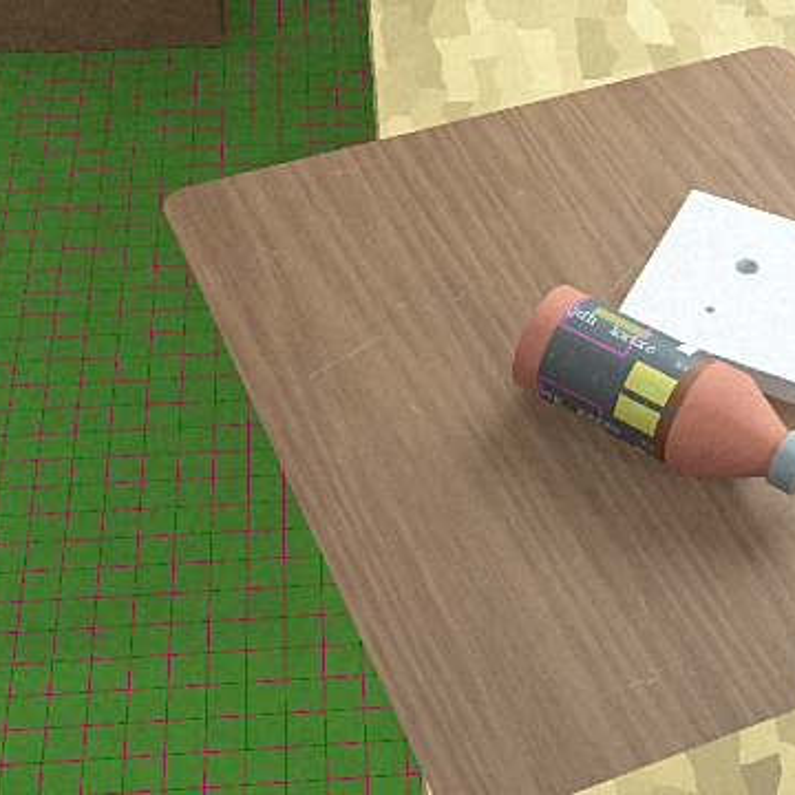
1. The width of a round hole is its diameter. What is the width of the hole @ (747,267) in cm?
1.4
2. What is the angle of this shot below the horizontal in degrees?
47
